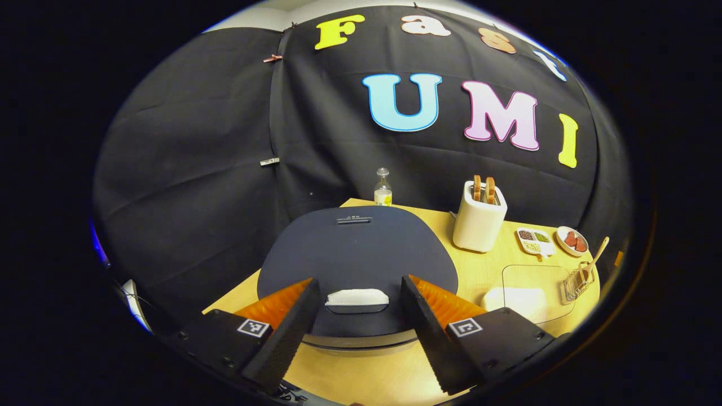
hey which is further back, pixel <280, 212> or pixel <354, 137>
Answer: pixel <280, 212>
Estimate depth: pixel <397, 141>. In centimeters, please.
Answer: 66.9
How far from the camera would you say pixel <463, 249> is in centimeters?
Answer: 45.1
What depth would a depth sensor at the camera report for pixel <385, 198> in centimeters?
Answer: 61.4
